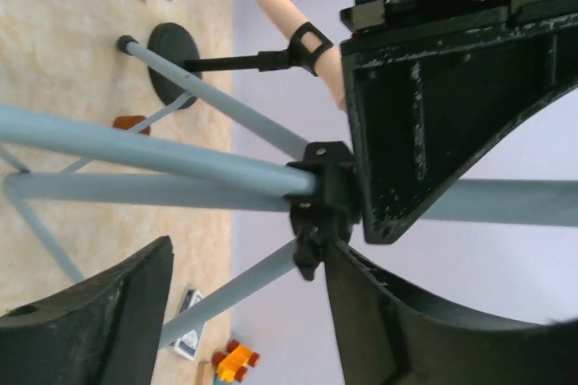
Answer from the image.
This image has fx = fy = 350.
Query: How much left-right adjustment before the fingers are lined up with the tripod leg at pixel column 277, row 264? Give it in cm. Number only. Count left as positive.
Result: -1.5
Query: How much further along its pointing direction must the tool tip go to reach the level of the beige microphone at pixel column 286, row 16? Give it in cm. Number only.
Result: 33.5
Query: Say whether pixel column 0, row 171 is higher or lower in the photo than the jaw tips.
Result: higher
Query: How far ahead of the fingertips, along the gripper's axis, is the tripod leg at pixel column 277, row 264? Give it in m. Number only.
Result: 0.009
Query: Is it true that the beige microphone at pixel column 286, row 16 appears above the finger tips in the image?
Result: yes
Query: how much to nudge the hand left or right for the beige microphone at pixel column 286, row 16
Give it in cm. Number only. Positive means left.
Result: -3.8
